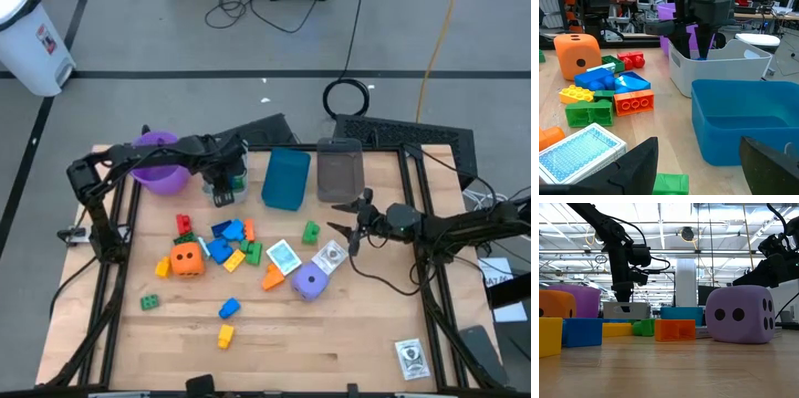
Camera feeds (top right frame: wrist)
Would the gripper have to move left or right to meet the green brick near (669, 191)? Left!
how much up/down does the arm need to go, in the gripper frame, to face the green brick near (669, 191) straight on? Nudge it 3.2 inches down.
